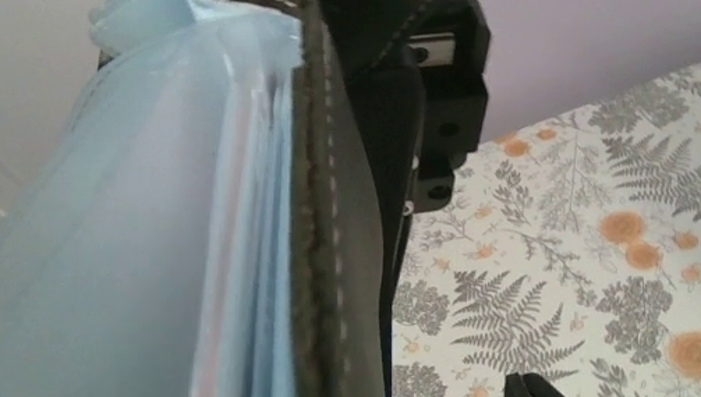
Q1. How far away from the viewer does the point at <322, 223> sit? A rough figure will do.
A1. 2 inches from the camera.

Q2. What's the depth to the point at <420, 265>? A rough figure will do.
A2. Roughly 24 inches.

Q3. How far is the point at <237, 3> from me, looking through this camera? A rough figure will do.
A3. 3 inches, roughly.

